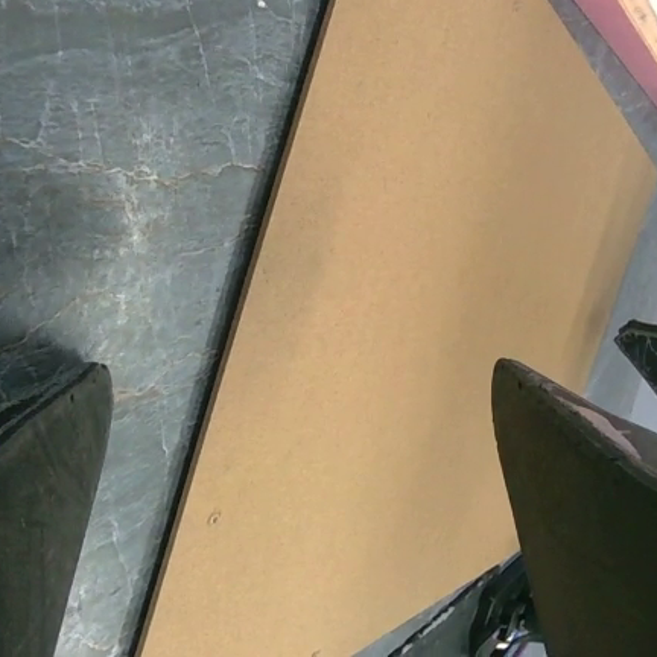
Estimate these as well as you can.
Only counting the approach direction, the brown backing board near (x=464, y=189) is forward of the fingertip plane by 118 mm.
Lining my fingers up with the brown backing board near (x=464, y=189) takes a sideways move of 66 mm to the right.
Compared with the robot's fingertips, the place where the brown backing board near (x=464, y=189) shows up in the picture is higher.
